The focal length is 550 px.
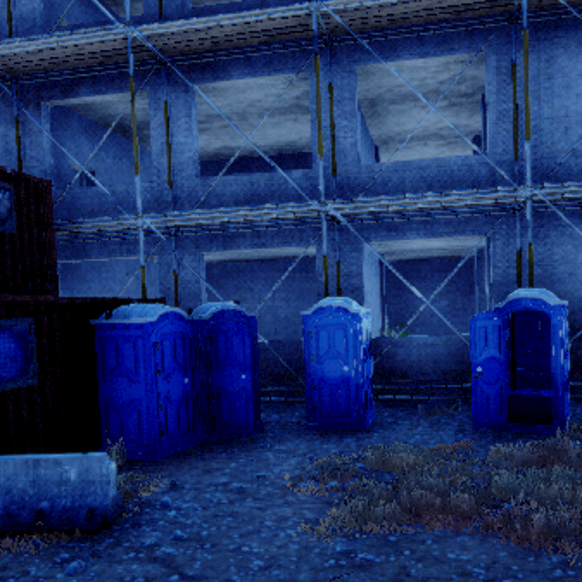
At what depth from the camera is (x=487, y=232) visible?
11.9 m

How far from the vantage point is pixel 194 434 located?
9.50 metres

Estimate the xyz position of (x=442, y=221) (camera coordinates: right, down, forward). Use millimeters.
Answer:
(3478, -1511, 12379)

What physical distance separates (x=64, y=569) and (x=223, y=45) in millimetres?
11591

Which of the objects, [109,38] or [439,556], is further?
[109,38]

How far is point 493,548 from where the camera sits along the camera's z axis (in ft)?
15.5

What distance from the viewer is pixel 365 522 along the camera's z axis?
18.2 feet

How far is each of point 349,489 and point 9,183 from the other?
9.18m

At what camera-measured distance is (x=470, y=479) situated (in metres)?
6.59

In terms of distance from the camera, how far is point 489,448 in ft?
26.5

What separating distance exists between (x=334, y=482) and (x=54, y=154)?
42.8 ft

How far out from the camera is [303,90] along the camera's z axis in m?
15.6

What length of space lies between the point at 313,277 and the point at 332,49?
9593 millimetres

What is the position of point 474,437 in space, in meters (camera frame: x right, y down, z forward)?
(3.07, 2.47, 8.78)

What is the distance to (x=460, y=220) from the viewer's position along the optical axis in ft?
40.3

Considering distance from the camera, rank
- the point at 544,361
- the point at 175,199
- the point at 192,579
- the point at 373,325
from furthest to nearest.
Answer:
the point at 373,325
the point at 175,199
the point at 544,361
the point at 192,579

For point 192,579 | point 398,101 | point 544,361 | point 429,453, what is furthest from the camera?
point 398,101

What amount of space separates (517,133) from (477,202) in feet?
8.01

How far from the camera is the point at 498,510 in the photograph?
5482 mm

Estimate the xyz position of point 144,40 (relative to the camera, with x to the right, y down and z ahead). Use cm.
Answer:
(-315, -545, 1310)

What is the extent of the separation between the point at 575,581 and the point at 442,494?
1.92 meters

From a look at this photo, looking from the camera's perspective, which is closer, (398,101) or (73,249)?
(73,249)
